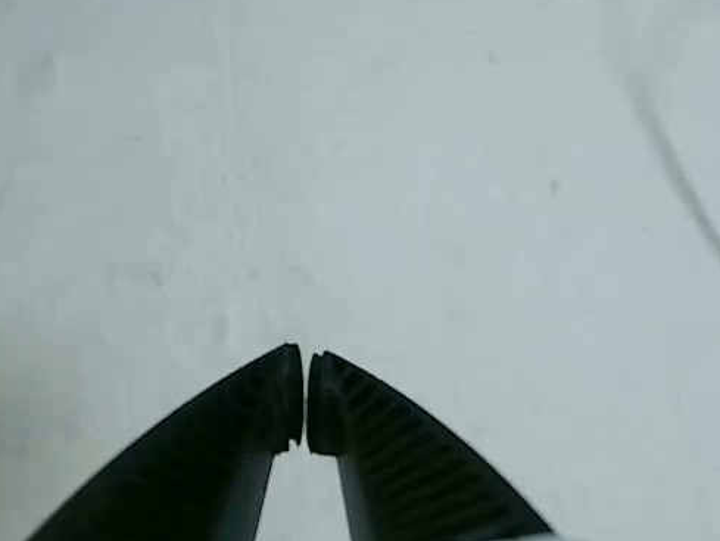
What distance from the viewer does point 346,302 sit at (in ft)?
0.919

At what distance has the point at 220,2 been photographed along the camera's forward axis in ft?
1.056

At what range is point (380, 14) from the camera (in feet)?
1.103

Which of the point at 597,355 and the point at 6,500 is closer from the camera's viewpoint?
the point at 6,500

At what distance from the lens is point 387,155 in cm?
30.9

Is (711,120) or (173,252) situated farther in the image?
(711,120)

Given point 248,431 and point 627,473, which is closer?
point 248,431

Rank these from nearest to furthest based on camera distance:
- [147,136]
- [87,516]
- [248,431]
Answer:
1. [87,516]
2. [248,431]
3. [147,136]

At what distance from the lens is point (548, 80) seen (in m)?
0.339

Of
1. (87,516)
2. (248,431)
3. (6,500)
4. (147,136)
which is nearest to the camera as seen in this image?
(87,516)

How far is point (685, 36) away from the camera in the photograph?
36.6 centimetres

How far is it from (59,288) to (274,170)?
4.03 inches

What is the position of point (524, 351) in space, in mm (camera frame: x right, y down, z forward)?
(69, 34, 287)

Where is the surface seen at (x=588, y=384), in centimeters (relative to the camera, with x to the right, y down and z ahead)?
(9.5, 4.8, 28.7)

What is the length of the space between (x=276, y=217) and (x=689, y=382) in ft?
0.626

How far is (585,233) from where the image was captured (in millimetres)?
312

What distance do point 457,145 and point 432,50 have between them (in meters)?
0.054

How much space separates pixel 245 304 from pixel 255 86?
0.106 meters

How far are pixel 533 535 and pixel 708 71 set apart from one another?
344 millimetres

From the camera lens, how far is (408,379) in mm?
274

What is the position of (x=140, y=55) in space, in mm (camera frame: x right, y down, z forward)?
(-101, -99, 304)

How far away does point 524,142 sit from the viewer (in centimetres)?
32.4
